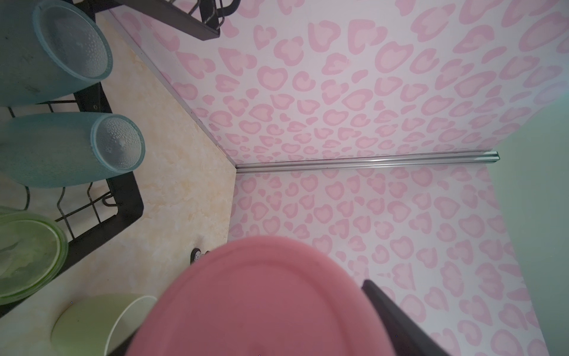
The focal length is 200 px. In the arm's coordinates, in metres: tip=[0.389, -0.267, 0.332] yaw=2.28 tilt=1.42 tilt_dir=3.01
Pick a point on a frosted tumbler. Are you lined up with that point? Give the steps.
Frosted tumbler: at (58, 149)
Spot straight below the gripper: left of the image
Gap right in the image ≈ 0.032 m
Gap up in the image ≈ 0.099 m
Image right, in the arm's axes = (cos(yaw), sin(yaw)) = (cos(2.28), sin(2.28)) = (-0.651, 0.759)
Image up, in the arm's axes = (-sin(yaw), cos(yaw)) = (-0.759, -0.651)
Move = gap right × image right + gap up × image up = 0.032 × (-0.651, 0.759) + 0.099 × (-0.759, -0.651) = (-0.096, -0.040) m
New position = tip + move = (0.389, -0.267) + (-0.096, -0.040) = (0.293, -0.307) m
Length of the move = √((-0.096)² + (-0.040)²) = 0.104 m
Lined up (within 0.02 m)? 0.104 ≥ 0.02, so no
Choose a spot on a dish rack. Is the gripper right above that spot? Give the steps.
Dish rack: at (123, 192)
Spot straight below the gripper: left of the image
Gap right in the image ≈ 0.154 m
Gap up in the image ≈ 0.086 m
Image right, in the arm's axes = (cos(yaw), sin(yaw)) = (cos(2.28), sin(2.28)) = (-0.651, 0.759)
Image up, in the arm's axes = (-sin(yaw), cos(yaw)) = (-0.759, -0.651)
Move = gap right × image right + gap up × image up = 0.154 × (-0.651, 0.759) + 0.086 × (-0.759, -0.651) = (-0.166, 0.061) m
New position = tip + move = (0.389, -0.267) + (-0.166, 0.061) = (0.223, -0.206) m
Length of the move = √((-0.166)² + 0.061²) = 0.177 m
Lined up (within 0.02 m)? 0.177 ≥ 0.02, so no
